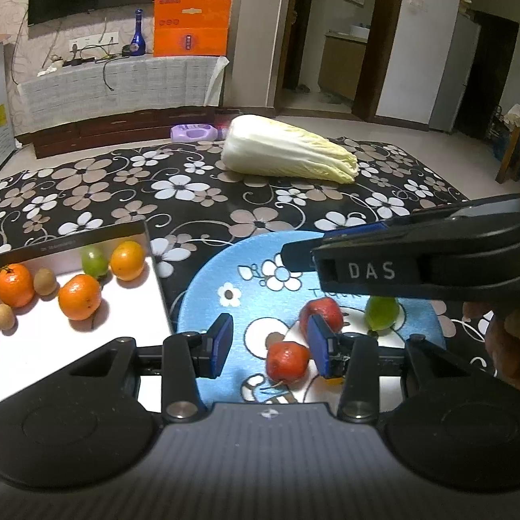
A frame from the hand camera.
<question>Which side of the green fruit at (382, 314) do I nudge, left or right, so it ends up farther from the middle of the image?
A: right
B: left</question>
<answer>B</answer>
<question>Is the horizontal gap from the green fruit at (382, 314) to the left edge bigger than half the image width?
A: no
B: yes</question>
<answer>B</answer>
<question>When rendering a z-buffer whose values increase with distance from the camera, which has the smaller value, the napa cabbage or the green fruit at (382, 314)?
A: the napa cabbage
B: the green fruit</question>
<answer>B</answer>
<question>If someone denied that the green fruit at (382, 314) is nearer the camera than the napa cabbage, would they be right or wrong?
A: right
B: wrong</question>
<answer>B</answer>
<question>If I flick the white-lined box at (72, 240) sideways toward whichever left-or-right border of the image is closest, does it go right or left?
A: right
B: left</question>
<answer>B</answer>
